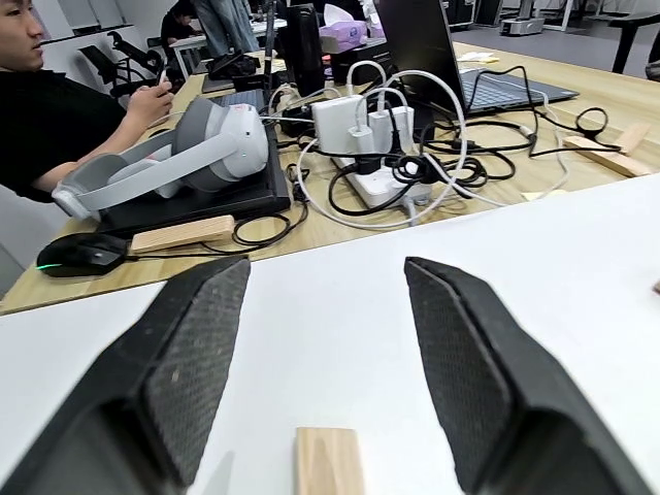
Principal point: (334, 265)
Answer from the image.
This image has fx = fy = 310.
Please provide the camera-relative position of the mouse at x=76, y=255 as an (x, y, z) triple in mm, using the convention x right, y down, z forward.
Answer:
[-280, 0, 348]
